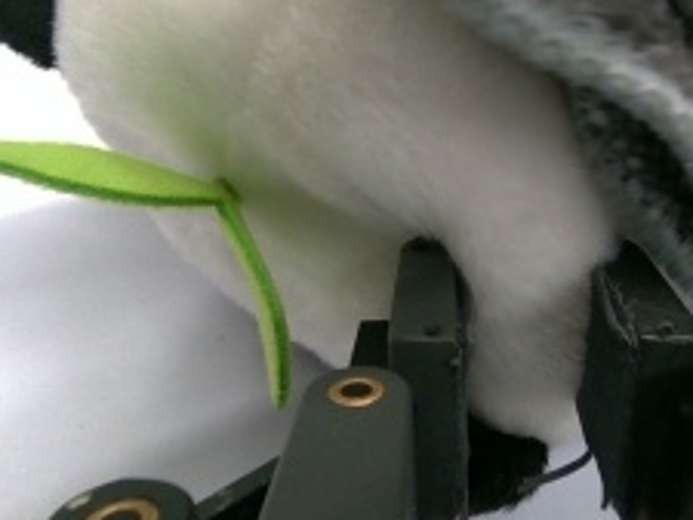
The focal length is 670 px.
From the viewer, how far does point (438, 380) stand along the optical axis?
7.5 centimetres

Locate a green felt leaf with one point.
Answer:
(97, 176)

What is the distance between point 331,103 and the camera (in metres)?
0.103

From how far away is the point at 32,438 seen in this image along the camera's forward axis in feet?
0.474

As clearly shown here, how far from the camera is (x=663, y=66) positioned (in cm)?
9.1

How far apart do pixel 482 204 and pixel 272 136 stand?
3.1 centimetres

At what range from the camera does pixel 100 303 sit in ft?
0.540

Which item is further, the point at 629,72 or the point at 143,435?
the point at 143,435

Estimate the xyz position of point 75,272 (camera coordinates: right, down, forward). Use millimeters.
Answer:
(-62, 3, 168)

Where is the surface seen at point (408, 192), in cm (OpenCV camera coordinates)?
(0.8, -0.9, 8.9)

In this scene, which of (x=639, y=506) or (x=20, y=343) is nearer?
(x=639, y=506)

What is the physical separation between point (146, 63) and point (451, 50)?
43 millimetres

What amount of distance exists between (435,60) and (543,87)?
0.058 feet

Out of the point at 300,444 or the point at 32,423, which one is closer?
the point at 300,444

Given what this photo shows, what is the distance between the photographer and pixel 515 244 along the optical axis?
8.7cm

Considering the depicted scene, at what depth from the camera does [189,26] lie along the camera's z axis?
93mm

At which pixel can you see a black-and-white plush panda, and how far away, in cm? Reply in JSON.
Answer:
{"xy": [315, 115], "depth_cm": 9.2}

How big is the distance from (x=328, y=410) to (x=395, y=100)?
1.99 inches

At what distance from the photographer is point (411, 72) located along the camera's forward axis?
0.097 m
